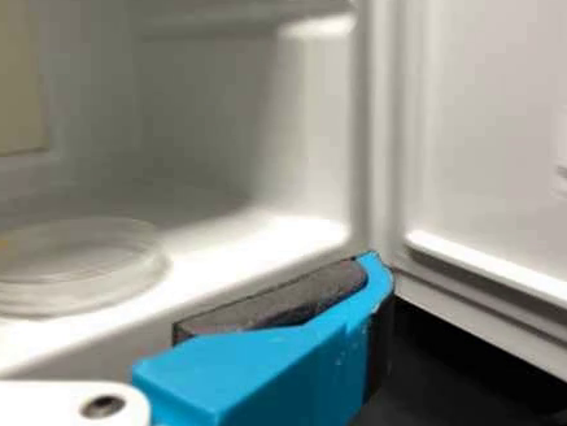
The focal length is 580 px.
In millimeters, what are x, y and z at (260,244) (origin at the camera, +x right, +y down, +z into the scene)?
(-15, 20, 363)

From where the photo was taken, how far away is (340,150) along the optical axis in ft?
1.147

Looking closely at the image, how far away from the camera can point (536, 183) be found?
0.261 metres

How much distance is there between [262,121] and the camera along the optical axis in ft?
1.316

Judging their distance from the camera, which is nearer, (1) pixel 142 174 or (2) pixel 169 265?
(2) pixel 169 265

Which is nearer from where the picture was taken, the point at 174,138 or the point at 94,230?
the point at 94,230

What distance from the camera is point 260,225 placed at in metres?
0.398

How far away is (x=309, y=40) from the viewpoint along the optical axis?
1.136 feet

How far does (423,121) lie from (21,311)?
223 mm

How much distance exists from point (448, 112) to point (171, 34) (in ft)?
0.869

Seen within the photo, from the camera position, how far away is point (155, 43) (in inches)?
19.44

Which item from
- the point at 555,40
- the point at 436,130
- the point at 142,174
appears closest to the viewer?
the point at 555,40

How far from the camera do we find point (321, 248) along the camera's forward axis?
354 mm

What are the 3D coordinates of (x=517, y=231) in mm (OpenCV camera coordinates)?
(111, 9, 276)

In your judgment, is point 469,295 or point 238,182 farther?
point 238,182

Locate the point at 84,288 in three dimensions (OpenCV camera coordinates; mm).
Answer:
(-95, 36, 284)

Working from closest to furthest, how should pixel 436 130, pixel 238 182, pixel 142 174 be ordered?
pixel 436 130, pixel 238 182, pixel 142 174

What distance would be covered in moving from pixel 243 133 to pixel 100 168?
0.174 m

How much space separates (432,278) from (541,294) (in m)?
0.074

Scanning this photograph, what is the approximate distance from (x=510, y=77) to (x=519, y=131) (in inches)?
0.97

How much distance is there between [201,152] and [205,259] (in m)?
0.150

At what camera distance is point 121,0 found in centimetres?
50.8

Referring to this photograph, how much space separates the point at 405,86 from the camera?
31.1 centimetres
